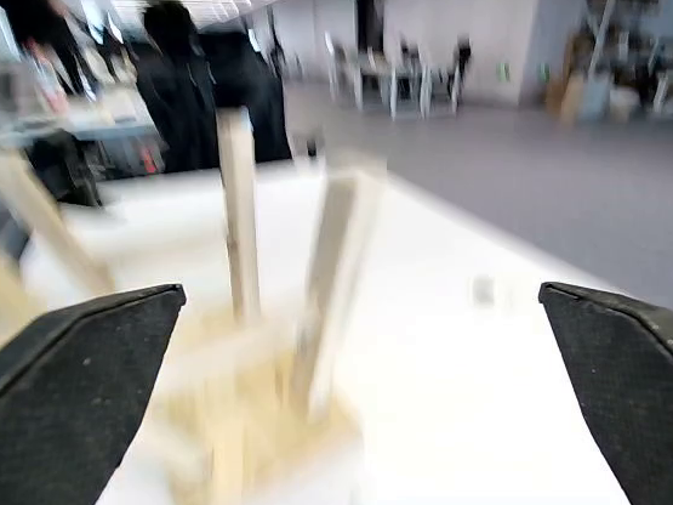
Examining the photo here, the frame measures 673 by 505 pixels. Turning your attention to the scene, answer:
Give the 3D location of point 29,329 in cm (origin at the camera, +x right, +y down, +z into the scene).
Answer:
(-5.3, 1.3, 6.5)

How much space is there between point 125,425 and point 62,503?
0.058ft

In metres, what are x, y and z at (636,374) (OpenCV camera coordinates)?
(0.054, 0.022, 0.062)

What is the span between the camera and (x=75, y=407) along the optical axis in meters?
0.064

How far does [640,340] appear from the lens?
6.2cm

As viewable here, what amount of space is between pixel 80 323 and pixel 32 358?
0.034 feet

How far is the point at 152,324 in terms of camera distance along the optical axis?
0.289 ft

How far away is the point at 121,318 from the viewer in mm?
77

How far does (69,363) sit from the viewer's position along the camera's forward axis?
0.208ft

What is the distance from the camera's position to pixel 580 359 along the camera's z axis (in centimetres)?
8.0

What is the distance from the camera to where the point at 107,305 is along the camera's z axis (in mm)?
75

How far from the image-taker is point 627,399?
64mm

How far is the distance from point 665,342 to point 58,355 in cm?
10.0

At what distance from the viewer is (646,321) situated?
63 millimetres

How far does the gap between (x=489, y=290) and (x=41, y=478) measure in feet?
1.707

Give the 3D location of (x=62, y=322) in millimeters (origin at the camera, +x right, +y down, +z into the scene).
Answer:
(-48, 12, 66)
